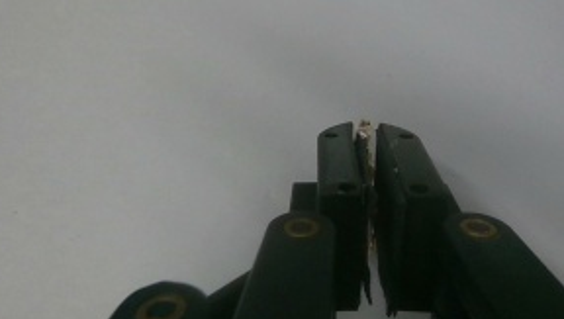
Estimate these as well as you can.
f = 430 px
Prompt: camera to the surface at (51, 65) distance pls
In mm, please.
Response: ~149 mm

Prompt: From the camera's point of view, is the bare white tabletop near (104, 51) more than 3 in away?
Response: Yes

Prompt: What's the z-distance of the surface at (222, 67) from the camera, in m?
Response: ~0.142 m

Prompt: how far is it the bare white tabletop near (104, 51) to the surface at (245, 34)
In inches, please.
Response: ~1.9 in

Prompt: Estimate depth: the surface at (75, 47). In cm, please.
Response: ~15.1 cm

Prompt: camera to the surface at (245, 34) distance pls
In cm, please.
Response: ~14.6 cm

